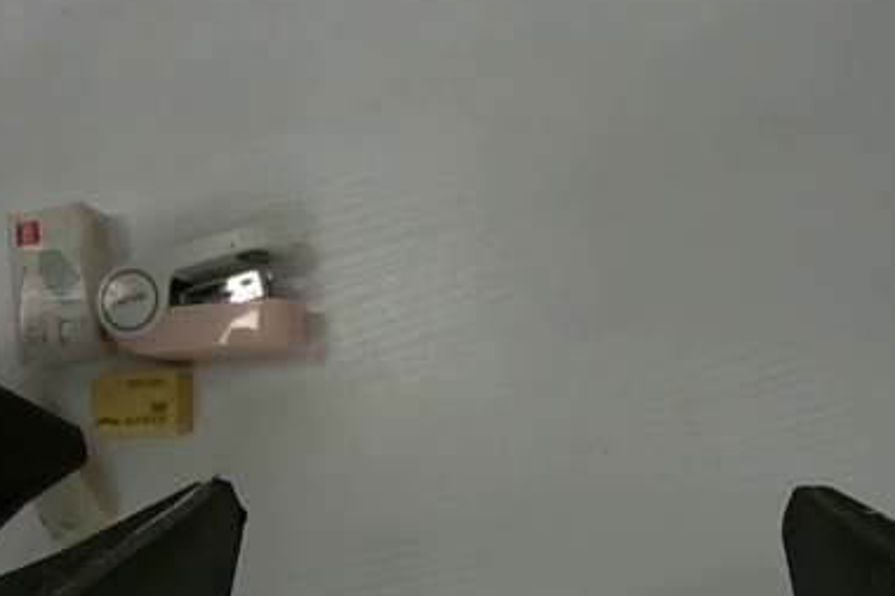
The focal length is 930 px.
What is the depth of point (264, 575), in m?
0.313
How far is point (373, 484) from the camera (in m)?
0.311
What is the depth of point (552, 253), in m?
0.310
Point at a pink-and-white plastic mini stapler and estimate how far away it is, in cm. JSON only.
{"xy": [201, 298], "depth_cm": 30.7}
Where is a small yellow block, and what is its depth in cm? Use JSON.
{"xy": [140, 404], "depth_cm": 31.6}
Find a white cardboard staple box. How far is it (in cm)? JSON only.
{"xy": [60, 248], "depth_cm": 32.4}
